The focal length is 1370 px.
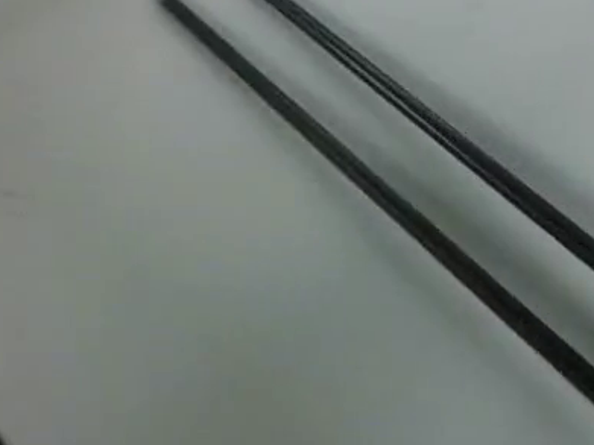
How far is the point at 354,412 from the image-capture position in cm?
32.8

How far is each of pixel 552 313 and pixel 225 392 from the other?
8.9 centimetres

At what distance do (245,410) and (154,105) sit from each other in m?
0.08

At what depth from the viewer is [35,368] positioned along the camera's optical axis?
0.31m

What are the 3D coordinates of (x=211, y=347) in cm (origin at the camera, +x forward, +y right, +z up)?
(32.2, -2.0, -2.9)

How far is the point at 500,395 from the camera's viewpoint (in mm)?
340

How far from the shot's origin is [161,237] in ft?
1.06

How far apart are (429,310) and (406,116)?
0.165ft

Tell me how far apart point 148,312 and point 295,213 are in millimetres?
44

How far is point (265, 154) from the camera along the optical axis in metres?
0.34

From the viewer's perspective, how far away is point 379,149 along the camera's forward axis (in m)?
0.34

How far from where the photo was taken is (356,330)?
0.33 meters

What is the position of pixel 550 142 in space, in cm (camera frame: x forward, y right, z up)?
(35.9, 6.6, 2.1)

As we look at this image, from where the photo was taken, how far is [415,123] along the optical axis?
1.147ft

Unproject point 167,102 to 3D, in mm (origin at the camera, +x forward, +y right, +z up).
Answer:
(332, -31, 29)

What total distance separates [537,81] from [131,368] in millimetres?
132

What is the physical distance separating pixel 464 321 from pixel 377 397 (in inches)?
1.19

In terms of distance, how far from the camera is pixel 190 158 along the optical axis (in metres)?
0.33
